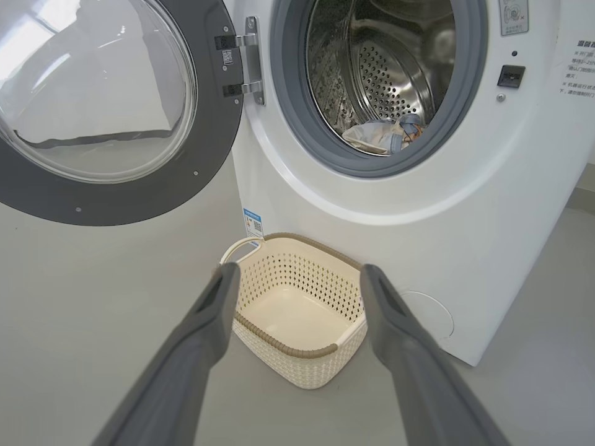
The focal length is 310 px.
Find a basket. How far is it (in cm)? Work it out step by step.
Pixel: (300, 326)
Endpoints: (286, 233), (308, 388)
Size in the image = √((308 − 286)² + (388 − 233)²) = 157 px
Actual size ≈ 28.4 cm
Depth = focal length × actual size / size in the image = 310 × 28.4 / 157 = 56.1 cm
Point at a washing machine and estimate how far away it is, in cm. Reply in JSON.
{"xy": [363, 134], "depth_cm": 55.7}
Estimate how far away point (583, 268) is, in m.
0.695
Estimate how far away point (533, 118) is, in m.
0.295
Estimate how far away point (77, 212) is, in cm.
47.6
